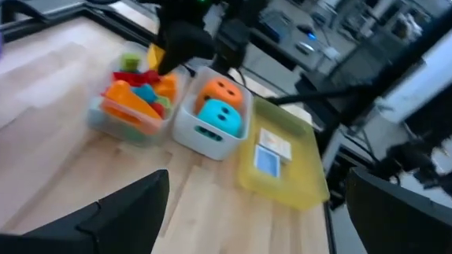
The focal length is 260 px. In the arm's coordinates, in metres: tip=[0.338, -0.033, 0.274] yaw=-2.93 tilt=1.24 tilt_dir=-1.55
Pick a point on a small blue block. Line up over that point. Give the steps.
Small blue block: at (219, 115)
Going straight down, the gripper lands: below the picture
Gap right in the picture ≈ 0.069 m
Gap up in the picture ≈ 0.323 m
Picture right, in the arm's axes = (cos(yaw), sin(yaw)) = (cos(-2.93), sin(-2.93)) = (-0.978, -0.210)
Picture up, in the arm's axes = (-sin(yaw), cos(yaw)) = (0.210, -0.978)
Move = gap right × picture right + gap up × picture up = 0.069 × (-0.978, -0.210) + 0.323 × (0.210, -0.978) = (0.000, -0.330) m
Goal = tip + move = (0.338, -0.033) + (0.000, -0.330) = (0.338, -0.363) m
Length of the move = √(0.000² + (-0.330)²) = 0.330 m
Already lined up (within 0.02 m)? 0.330 ≥ 0.02, so no
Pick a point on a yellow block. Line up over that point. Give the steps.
Yellow block: at (156, 52)
Going straight down, the gripper lands: below the picture
Gap right in the picture ≈ -0.077 m
Gap up in the picture ≈ 0.341 m
Picture right, in the arm's axes = (cos(yaw), sin(yaw)) = (cos(-2.93), sin(-2.93)) = (-0.978, -0.210)
Picture up, in the arm's axes = (-sin(yaw), cos(yaw)) = (0.210, -0.978)
Move = gap right × picture right + gap up × picture up = -0.077 × (-0.978, -0.210) + 0.341 × (0.210, -0.978) = (0.147, -0.317) m
Goal = tip + move = (0.338, -0.033) + (0.147, -0.317) = (0.485, -0.350) m
Length of the move = √(0.147² + (-0.317)²) = 0.349 m
Already lined up (within 0.02 m)? 0.349 ≥ 0.02, so no
